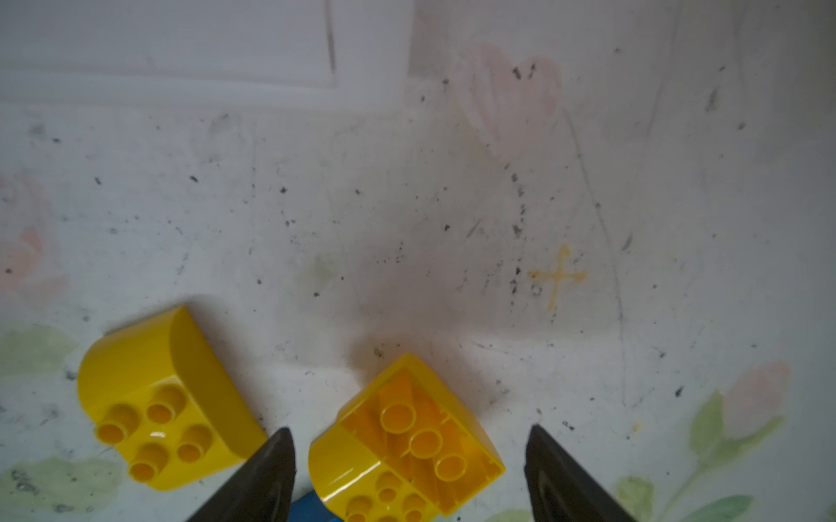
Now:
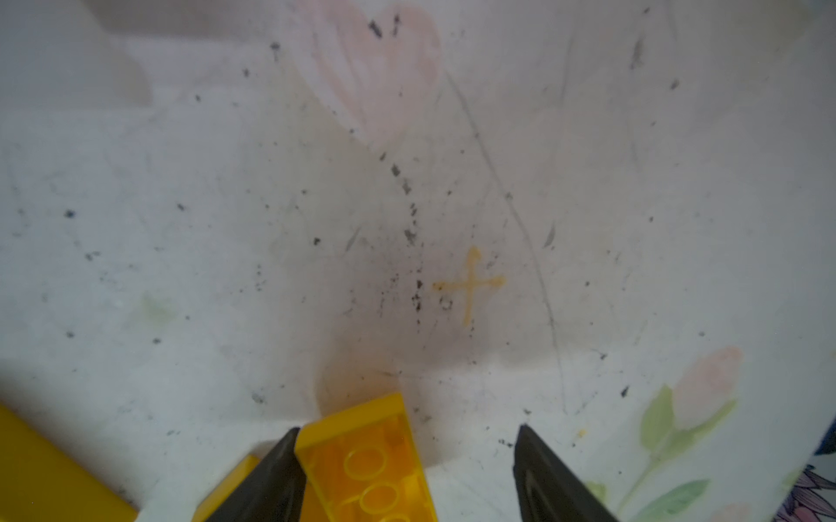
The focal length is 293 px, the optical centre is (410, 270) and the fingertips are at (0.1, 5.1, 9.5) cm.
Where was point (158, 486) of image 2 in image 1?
[287, 418]
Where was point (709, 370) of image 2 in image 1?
[758, 382]
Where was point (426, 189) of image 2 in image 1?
[535, 194]
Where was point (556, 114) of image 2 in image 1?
[643, 143]
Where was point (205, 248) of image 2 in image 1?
[367, 224]
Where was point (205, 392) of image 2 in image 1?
[340, 342]
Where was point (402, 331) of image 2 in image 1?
[498, 309]
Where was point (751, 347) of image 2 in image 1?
[800, 366]
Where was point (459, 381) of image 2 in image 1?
[537, 361]
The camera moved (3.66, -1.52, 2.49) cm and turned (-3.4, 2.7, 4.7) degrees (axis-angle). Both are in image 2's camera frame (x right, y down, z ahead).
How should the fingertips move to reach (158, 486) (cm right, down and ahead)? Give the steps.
In image 1: (287, 418)
Lens distortion: small
With the camera's turn undone = (287, 418) rotated by (3.4, -2.7, -4.7) degrees = (286, 409)
Parallax in x = 286 - 158 = 128 px
Pixels from centre = 286 - 410 = -124 px
Depth = (focal length * move right - pixels from centre * move ahead) / parallax = (293 * 3.66 - (-124) * 2.49) / 128 = (1072.38 - (-308.76)) / 128 = 1381.14 / 128 = 10.8 cm
Right of the camera ~ -9.4 cm
Down from the camera ~ 7.5 cm
From the fingertips = (right, down, depth) - fingertips = (-9.4, 7.5, 10.8) - (0.1, 5.1, 9.5) = (-9.5, 2.4, 1.3) cm
Between the fingers? no
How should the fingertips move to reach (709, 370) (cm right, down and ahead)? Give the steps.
In image 1: (758, 382)
Lens distortion: small
With the camera's turn undone = (758, 382) rotated by (3.4, -2.7, -4.7) degrees = (728, 331)
Parallax in y = 331 - 370 = -39 px
Pixels from centre = 331 - 270 = 61 px
Depth = (focal length * move down - pixels from centre * move ahead) / parallax = (293 * (-1.52) - 61 * 2.49) / (-39) = (-445.36 - 151.89) / (-39) = -597.25 / (-39) = 15.3 cm
Right of the camera ~ 15.6 cm
Down from the camera ~ 4.9 cm
From the fingertips = (right, down, depth) - fingertips = (15.6, 4.9, 15.3) - (0.1, 5.1, 9.5) = (15.5, -0.2, 5.8) cm
Between the fingers? no
